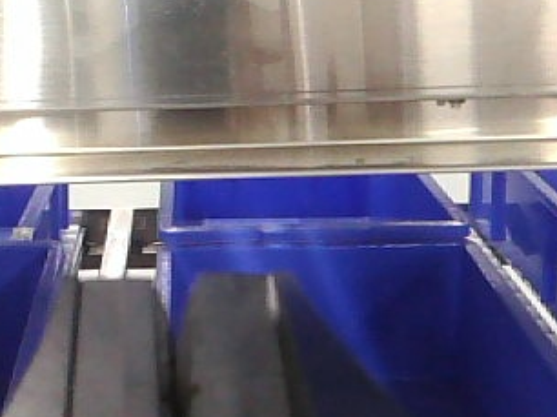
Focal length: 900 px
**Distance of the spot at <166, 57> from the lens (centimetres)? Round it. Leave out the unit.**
35

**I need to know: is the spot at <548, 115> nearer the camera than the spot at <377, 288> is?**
yes

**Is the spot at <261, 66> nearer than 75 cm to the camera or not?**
yes

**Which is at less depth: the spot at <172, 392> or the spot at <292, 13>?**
spot at <172, 392>

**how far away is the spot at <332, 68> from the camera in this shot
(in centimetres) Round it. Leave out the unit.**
35

